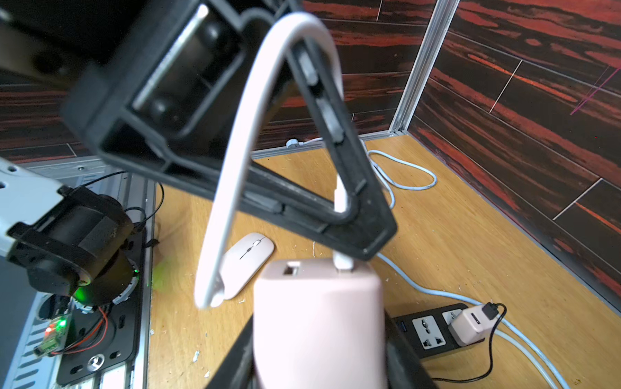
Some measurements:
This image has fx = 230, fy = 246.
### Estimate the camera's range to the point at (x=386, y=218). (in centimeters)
Approx. 7.5 cm

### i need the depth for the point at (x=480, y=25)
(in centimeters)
Approx. 52.2 cm

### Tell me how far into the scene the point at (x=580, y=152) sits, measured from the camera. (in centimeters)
Approx. 41.9 cm

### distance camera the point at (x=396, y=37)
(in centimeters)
Approx. 59.4 cm

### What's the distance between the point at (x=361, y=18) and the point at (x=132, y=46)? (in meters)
Approx. 0.606 m

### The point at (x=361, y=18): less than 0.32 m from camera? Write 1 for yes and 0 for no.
0

